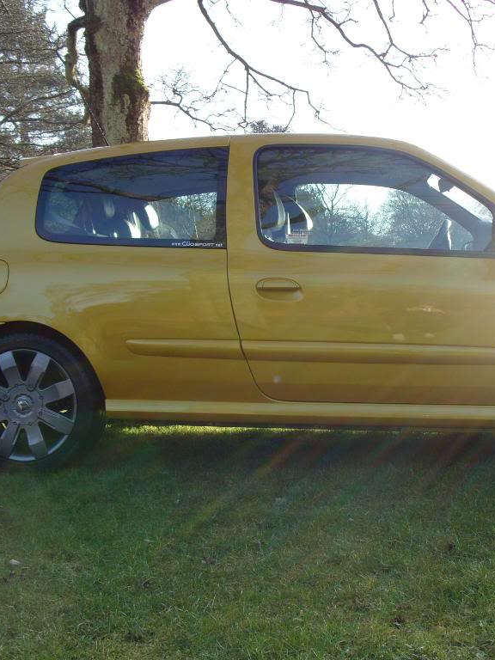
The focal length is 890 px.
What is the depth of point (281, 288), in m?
3.385
